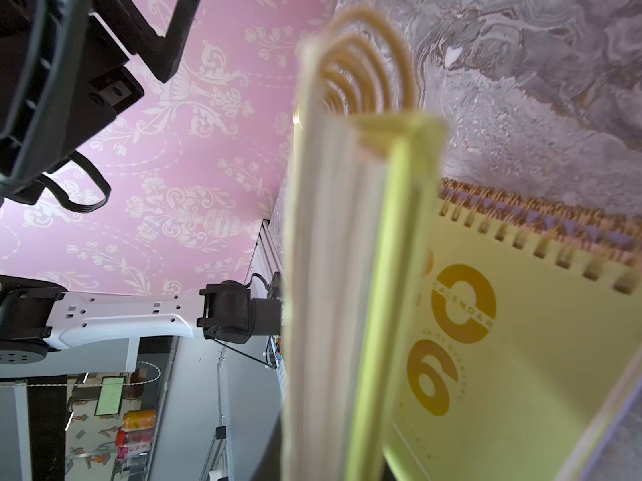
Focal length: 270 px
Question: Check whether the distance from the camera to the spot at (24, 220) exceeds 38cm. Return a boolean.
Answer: true

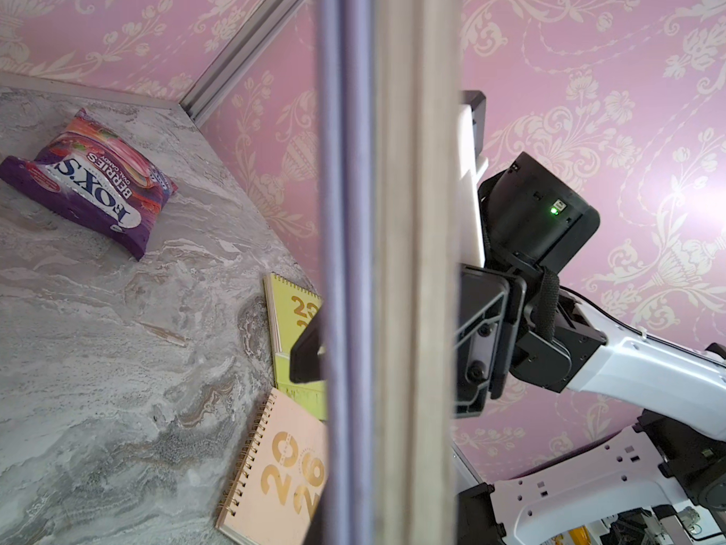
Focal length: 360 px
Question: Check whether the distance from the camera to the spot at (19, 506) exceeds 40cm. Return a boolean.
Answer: false

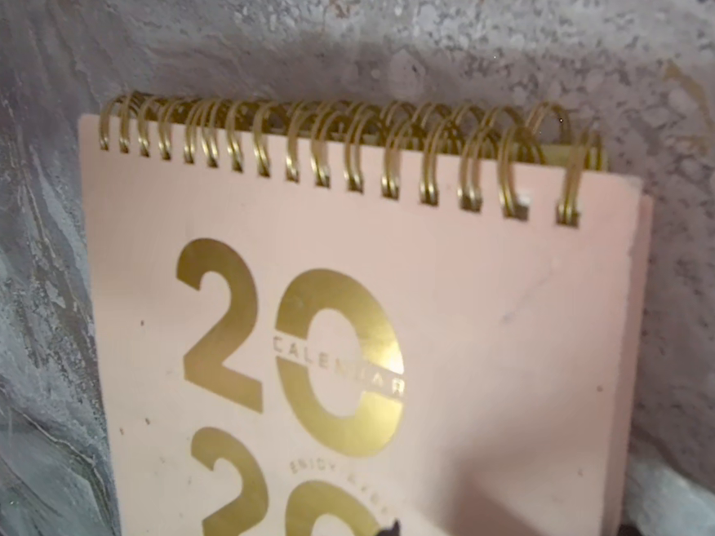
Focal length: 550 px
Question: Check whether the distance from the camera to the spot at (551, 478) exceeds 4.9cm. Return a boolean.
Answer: true

